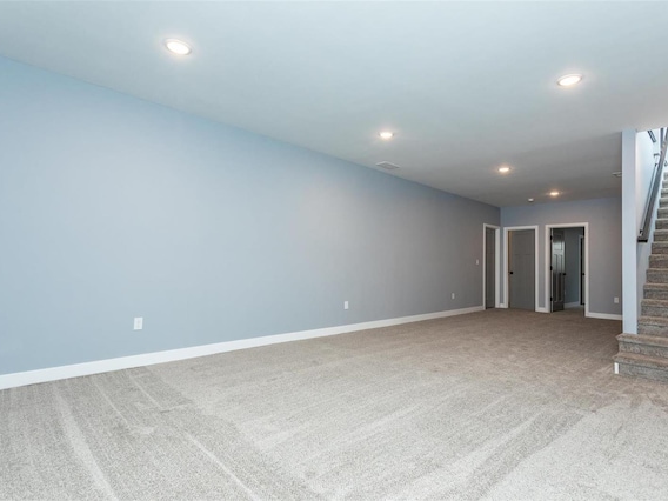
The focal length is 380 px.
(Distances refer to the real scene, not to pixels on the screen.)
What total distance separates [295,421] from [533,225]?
8.22 meters

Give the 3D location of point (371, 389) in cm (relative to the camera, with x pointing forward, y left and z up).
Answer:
(310, -31, -115)

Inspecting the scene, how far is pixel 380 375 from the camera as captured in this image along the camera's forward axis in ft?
11.5

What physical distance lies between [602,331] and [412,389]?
4.77m

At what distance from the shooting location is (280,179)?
16.2ft

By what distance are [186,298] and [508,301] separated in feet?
25.7

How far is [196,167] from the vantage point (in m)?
4.19

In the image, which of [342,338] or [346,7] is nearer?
[346,7]

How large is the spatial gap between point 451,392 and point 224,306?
2631 millimetres

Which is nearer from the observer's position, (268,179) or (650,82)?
(650,82)

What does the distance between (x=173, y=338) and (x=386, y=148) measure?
3493mm

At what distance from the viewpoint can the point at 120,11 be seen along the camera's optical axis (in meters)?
2.48

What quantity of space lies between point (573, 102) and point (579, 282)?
8.74 metres

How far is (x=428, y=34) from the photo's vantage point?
2559mm

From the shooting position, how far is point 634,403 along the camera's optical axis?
9.16 ft

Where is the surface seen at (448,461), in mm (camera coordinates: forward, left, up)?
(1972, -608, -1117)

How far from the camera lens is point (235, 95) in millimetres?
3637

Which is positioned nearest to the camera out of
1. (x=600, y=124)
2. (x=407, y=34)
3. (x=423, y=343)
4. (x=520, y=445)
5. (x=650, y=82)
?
(x=520, y=445)

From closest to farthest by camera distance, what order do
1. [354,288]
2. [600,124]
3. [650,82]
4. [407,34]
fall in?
[407,34] → [650,82] → [600,124] → [354,288]

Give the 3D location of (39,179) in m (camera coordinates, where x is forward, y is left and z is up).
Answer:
(3.28, 2.49, 0.60)

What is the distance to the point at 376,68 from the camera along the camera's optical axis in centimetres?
304

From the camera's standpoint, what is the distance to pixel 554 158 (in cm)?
525

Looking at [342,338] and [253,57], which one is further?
[342,338]
